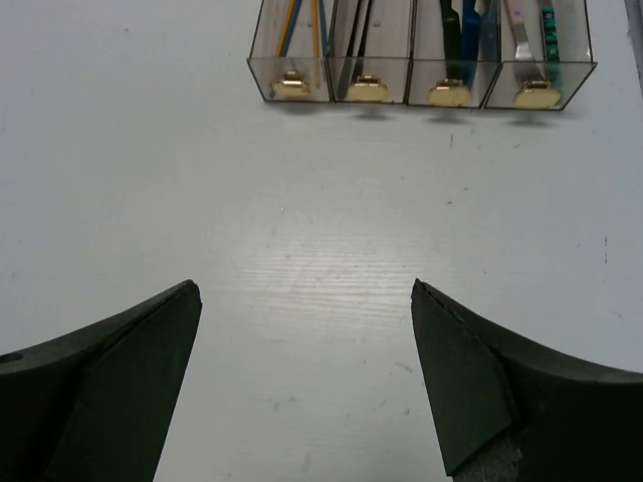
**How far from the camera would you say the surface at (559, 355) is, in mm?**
82 millimetres

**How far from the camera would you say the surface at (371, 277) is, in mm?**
370 millimetres

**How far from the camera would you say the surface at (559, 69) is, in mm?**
348 millimetres

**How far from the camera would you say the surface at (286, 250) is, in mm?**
389 millimetres

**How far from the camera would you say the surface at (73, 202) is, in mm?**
436 millimetres

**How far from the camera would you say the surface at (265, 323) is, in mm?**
370 millimetres

